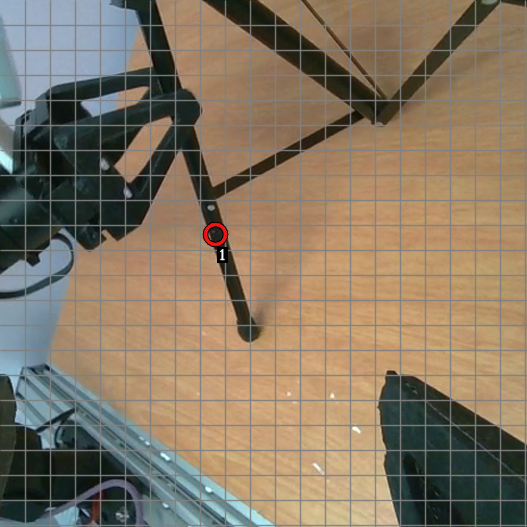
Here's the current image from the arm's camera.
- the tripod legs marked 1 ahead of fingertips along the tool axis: 25 cm
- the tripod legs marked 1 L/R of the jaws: Right
